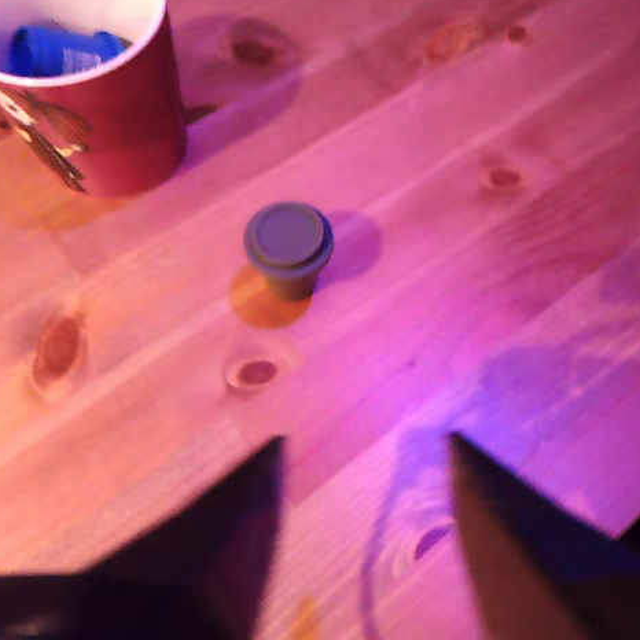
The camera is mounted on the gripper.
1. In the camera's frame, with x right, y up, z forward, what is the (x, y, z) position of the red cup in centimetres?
(-8.8, 7.9, 24.8)
